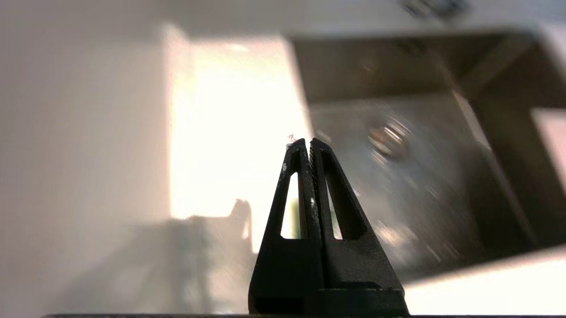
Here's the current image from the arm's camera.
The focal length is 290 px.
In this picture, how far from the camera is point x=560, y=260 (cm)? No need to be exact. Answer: About 36 centimetres
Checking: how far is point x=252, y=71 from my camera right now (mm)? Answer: About 432 millimetres
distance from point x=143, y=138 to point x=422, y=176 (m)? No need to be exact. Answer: About 0.56 metres
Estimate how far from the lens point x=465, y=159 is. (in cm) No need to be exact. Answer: About 66 centimetres
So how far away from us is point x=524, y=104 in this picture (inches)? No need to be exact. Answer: About 23 inches
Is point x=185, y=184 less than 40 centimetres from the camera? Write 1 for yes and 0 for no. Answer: 1
